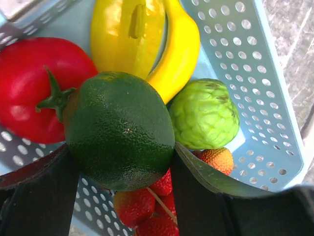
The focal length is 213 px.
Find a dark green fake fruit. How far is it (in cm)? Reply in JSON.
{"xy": [119, 130], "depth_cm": 10.2}
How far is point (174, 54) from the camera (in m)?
0.20
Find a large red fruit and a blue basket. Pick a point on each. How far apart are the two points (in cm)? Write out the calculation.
Large red fruit: pixel (22, 88), depth ≈ 13.1 cm
Blue basket: pixel (267, 94), depth ≈ 20.6 cm
Difference across the image ≈ 20.0 cm
Depth difference = 20.6 − 13.1 = 7.5 cm
Straight-line distance = √(difference across the image² + depth difference²) = √(20.0² + 7.5²) = 21.4 cm
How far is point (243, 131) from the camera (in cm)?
29.5
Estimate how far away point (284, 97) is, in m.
0.19
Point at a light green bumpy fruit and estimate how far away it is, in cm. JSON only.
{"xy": [203, 114], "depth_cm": 19.0}
